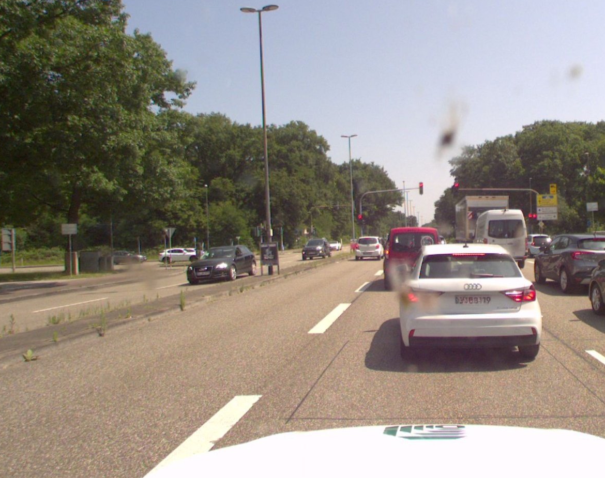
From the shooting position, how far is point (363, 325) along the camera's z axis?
8447 millimetres

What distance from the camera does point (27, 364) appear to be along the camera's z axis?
23.1ft

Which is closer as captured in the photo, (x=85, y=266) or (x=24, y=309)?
(x=24, y=309)

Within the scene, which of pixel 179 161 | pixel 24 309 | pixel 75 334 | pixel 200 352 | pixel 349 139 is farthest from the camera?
pixel 349 139

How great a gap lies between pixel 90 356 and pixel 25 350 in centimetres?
71

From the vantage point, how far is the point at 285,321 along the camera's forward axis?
30.8 feet

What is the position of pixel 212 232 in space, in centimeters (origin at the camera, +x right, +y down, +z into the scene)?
(-1249, -97, 8077)

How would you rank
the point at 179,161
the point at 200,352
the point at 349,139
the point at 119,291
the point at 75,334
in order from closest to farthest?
1. the point at 200,352
2. the point at 75,334
3. the point at 119,291
4. the point at 179,161
5. the point at 349,139

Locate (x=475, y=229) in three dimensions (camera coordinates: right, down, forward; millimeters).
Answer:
(9054, -494, 24780)

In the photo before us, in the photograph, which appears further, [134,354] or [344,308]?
[344,308]

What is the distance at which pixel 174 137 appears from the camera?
39.7m

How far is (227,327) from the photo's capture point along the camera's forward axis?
9.07m

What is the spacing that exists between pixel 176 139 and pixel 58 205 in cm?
974

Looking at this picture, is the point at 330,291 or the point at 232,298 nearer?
the point at 232,298

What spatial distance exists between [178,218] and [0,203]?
50.2 metres

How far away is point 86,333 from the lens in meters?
8.50

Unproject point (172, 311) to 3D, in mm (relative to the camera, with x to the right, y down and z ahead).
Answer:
(-2447, 1453, 11016)

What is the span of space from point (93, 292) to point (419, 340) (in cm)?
1840

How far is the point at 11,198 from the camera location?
36.1 metres

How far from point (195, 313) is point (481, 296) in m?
6.74

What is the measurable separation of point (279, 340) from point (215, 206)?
7329 centimetres

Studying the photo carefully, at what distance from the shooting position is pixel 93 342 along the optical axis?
327 inches

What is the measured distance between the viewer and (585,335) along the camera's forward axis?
663 cm
